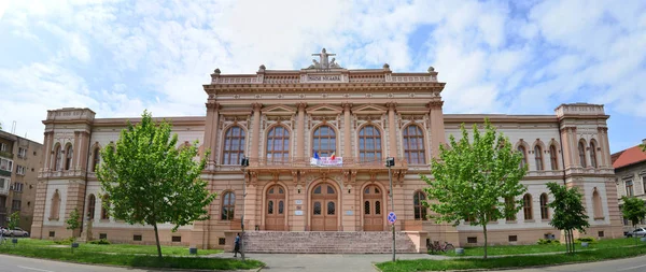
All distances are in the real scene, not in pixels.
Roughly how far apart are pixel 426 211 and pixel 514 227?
8.85 meters

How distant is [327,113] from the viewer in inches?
1433

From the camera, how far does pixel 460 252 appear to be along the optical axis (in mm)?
25859

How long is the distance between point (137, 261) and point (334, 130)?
20.3 m

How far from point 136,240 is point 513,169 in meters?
32.2

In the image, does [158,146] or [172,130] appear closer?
[158,146]

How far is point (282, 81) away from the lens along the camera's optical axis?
122 ft

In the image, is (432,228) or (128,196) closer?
(128,196)

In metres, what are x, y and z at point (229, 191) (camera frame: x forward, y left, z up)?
(35.09, 8.33, -5.01)

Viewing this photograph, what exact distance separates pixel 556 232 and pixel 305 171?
2373 centimetres

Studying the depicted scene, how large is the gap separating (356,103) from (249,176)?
11798 mm

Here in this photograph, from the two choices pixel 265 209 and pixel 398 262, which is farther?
pixel 265 209

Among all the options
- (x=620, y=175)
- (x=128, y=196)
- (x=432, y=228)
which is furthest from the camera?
(x=620, y=175)

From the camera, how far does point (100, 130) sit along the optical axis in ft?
130

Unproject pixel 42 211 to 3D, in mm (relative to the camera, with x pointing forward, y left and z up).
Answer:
(37562, 26839, -7212)

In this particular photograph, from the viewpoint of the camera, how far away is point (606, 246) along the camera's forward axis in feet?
93.6

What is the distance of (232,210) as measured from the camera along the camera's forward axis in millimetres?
34688

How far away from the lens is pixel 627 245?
28.3 metres

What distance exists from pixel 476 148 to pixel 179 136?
28274 mm

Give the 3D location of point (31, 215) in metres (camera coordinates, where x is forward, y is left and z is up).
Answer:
(55.53, 41.20, -11.27)

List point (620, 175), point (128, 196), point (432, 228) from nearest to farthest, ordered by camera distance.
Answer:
point (128, 196) → point (432, 228) → point (620, 175)

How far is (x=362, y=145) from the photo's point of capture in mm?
35906

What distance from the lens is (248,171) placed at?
113ft
